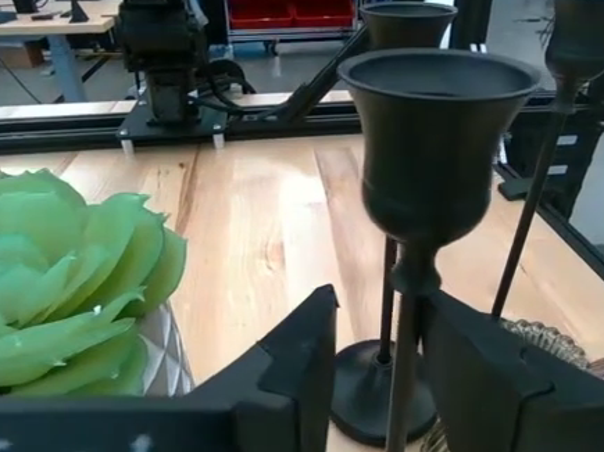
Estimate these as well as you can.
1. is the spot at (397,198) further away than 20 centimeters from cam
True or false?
false
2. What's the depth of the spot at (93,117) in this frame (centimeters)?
Its depth is about 60.5 centimeters.
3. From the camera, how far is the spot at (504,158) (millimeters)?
Estimated at 507 millimeters.
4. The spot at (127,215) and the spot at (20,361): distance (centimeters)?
I get 4.7 centimeters.
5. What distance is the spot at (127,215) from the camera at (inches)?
That's 5.1 inches.
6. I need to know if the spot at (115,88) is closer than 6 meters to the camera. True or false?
true
